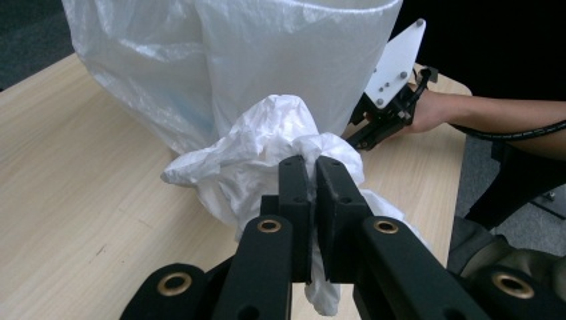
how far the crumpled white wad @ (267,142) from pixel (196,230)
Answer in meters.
0.228

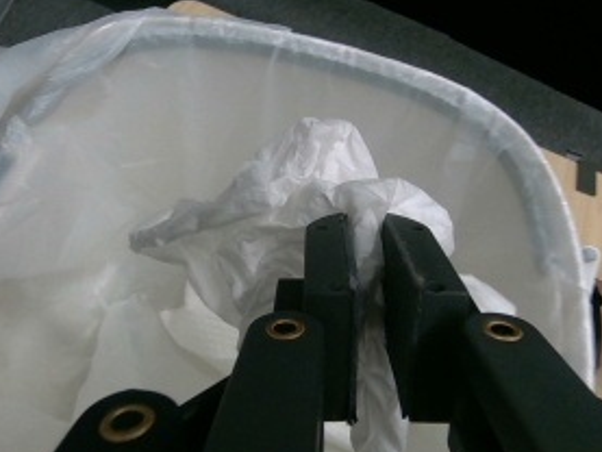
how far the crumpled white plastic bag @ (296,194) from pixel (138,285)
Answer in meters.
0.155

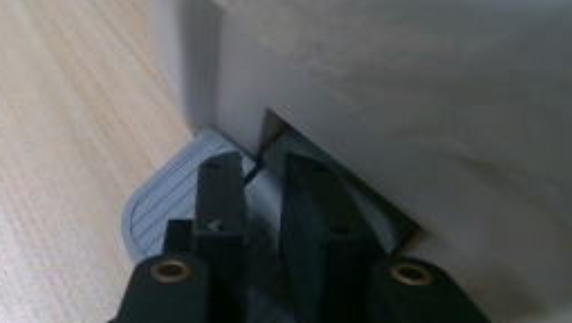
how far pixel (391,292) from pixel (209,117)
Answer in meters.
0.059

